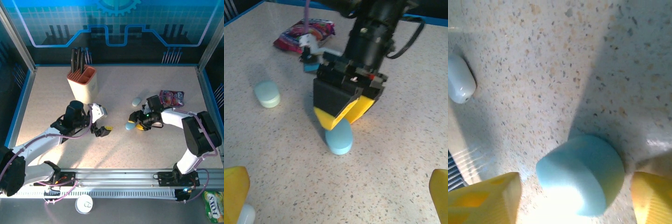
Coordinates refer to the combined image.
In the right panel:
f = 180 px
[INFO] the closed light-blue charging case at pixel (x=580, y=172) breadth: 38 mm
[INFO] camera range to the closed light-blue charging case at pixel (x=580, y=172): 83 mm
